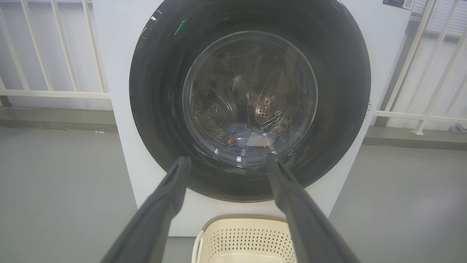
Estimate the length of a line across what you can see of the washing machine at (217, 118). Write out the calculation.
Actual size ≈ 56.1 cm
Endpoints: (115, 118), (370, 118)
Size in pixels = 370 - 115 = 255 px
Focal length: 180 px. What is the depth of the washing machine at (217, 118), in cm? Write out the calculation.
Depth = focal length × actual size / size in pixels = 180 × 56.1 / 255 = 39.6 cm
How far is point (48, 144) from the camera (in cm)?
93.5
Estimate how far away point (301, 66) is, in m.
0.345
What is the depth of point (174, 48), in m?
0.302
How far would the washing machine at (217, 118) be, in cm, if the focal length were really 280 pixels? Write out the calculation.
Depth = focal length × actual size / size in pixels = 280 × 56.1 / 255 = 61.6 cm
